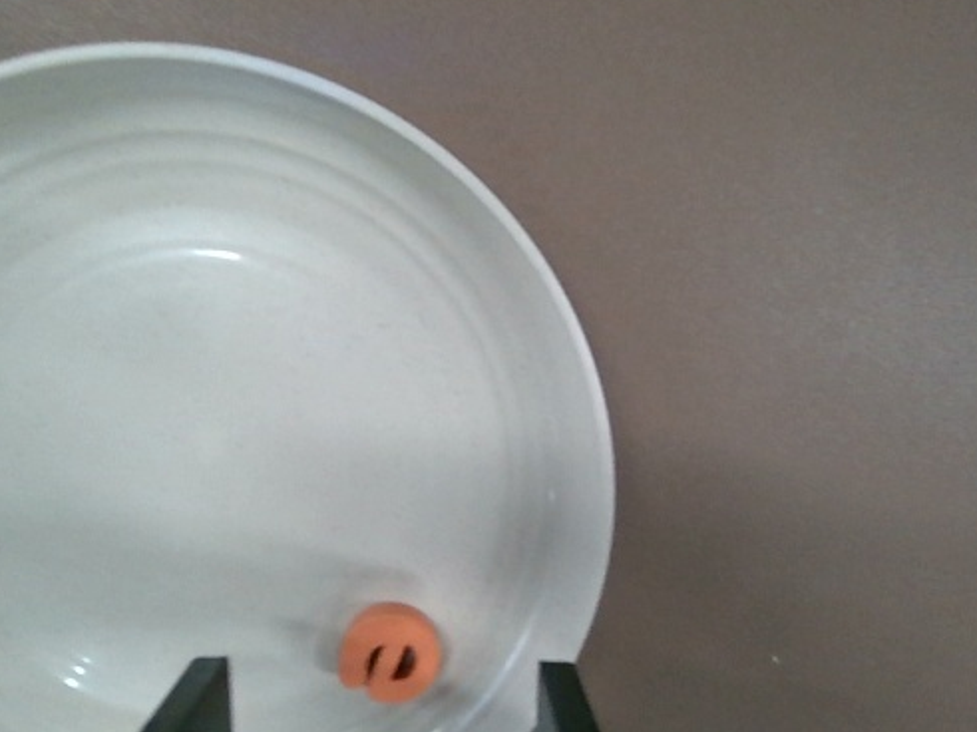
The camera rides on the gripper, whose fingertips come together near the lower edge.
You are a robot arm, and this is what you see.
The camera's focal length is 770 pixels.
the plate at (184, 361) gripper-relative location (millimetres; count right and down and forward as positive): (-50, -71, +31)
